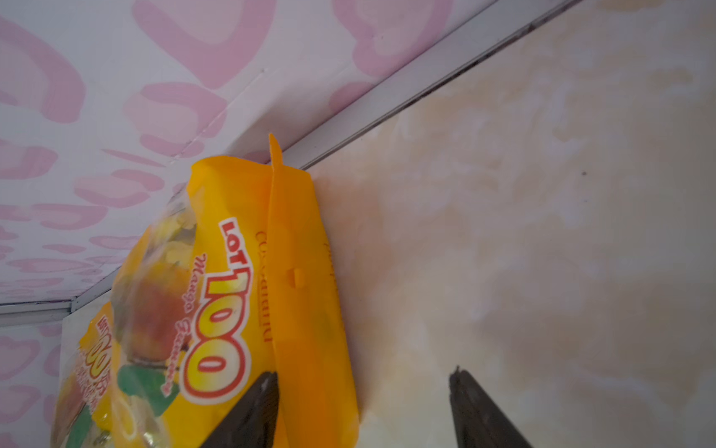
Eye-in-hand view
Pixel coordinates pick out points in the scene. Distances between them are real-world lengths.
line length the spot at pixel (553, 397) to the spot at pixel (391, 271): 75 mm
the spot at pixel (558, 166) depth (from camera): 102 mm
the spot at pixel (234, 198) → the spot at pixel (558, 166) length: 131 mm
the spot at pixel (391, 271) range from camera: 138 mm
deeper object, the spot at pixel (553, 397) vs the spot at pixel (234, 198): the spot at pixel (234, 198)
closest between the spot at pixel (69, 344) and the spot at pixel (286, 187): the spot at pixel (286, 187)
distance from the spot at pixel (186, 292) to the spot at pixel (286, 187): 64 mm
